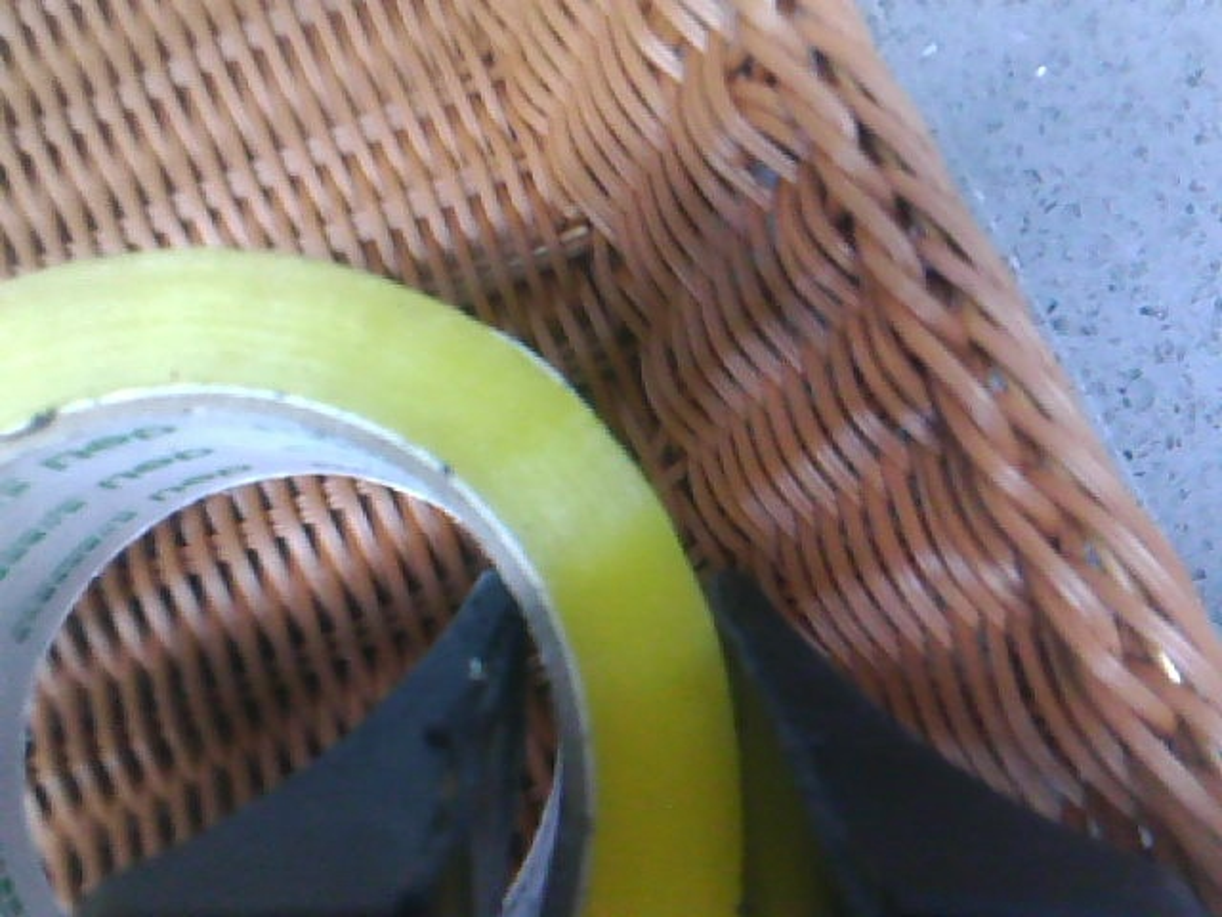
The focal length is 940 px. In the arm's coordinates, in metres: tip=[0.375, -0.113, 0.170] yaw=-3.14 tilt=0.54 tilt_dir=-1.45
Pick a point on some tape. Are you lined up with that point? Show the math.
Tape: pixel (594, 518)
Going straight down, the gripper lands at: (609, 688)
Offset right in the picture ≈ -0.001 m
Offset up in the picture ≈ 0.019 m
Picture right, in the arm's axes = (cos(yaw), sin(yaw)) = (cos(-3.14), sin(-3.14)) = (-1.000, -0.002)
Picture up, in the arm's axes = (-sin(yaw), cos(yaw)) = (0.002, -1.000)
Move = offset right * picture right + offset up * picture up = -0.001 * (-1.000, -0.002) + 0.019 * (0.002, -1.000) = (0.001, -0.019) m
New position = tip + move = (0.375, -0.113) + (0.001, -0.019) = (0.376, -0.132) m
Distance to move = sqrt(0.001^2 + (-0.019)^2) = 0.019 m
Lined up (within 0.02 m)? 0.019 < 0.02, so yes
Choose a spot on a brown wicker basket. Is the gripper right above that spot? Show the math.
Brown wicker basket: pixel (860, 423)
Going straight down, the gripper lands at: (609, 688)
Offset right in the picture ≈ 0.033 m
Offset up in the picture ≈ 0.036 m
Picture right, in the arm's axes = (cos(yaw), sin(yaw)) = (cos(-3.14), sin(-3.14)) = (-1.000, -0.002)
Picture up, in the arm's axes = (-sin(yaw), cos(yaw)) = (0.002, -1.000)
Move = offset right * picture right + offset up * picture up = 0.033 * (-1.000, -0.002) + 0.036 * (0.002, -1.000) = (-0.033, -0.036) m
New position = tip + move = (0.375, -0.113) + (-0.033, -0.036) = (0.342, -0.149) m
Distance to move = sqrt((-0.033)^2 + (-0.036)^2) = 0.049 m
Lined up (within 0.02 m)? 0.049 >= 0.02, so no
